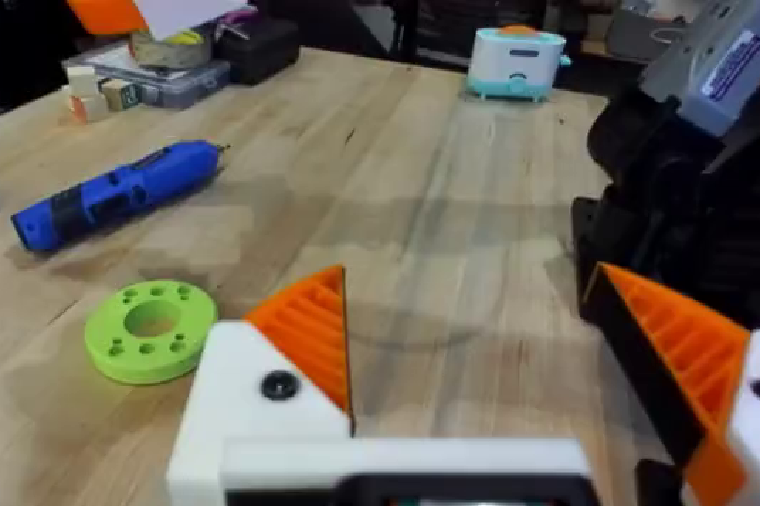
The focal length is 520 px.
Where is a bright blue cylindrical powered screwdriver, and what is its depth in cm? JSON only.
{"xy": [175, 170], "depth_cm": 50.0}
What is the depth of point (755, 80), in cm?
34.9
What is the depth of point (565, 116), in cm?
77.6
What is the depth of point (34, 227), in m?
0.42
